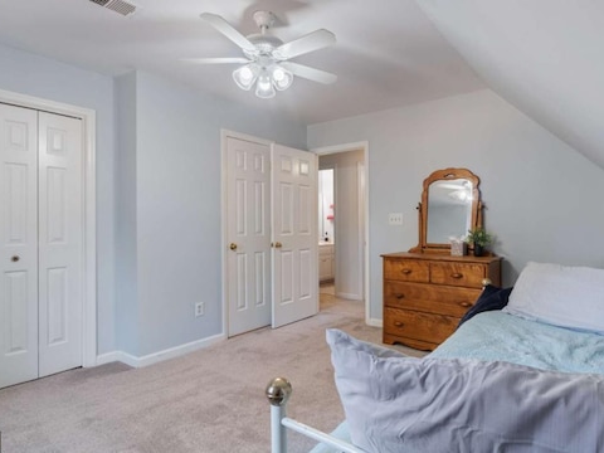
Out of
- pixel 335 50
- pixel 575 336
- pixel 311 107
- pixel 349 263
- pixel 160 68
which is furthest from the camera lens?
pixel 349 263

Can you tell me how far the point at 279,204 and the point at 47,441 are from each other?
264 cm

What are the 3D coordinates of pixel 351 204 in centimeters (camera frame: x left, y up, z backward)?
(-76, 33, -550)

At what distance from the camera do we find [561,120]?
2041mm

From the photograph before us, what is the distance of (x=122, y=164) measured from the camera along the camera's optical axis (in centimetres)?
314

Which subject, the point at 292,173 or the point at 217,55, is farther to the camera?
the point at 292,173

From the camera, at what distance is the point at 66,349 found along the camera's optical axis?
9.78 feet

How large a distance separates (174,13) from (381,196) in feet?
8.19

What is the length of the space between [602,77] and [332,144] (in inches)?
129

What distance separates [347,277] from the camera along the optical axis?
5.52 meters

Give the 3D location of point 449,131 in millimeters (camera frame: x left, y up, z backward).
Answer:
(-1406, 899, -3392)

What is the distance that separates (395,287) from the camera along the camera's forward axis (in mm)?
3209

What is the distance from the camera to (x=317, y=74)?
234 centimetres

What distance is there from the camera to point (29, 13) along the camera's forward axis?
7.29 ft

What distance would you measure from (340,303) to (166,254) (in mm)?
2665

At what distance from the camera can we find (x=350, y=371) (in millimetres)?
650

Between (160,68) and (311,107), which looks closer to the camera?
(160,68)

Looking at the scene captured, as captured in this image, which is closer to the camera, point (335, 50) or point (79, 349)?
point (335, 50)

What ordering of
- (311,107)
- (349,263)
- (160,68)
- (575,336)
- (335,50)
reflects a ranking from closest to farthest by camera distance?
(575,336) → (335,50) → (160,68) → (311,107) → (349,263)

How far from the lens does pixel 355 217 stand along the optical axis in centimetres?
549

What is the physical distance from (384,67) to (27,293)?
3.02 m

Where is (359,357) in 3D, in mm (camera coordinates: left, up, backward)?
(-103, -233, -650)

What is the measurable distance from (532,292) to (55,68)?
356 centimetres
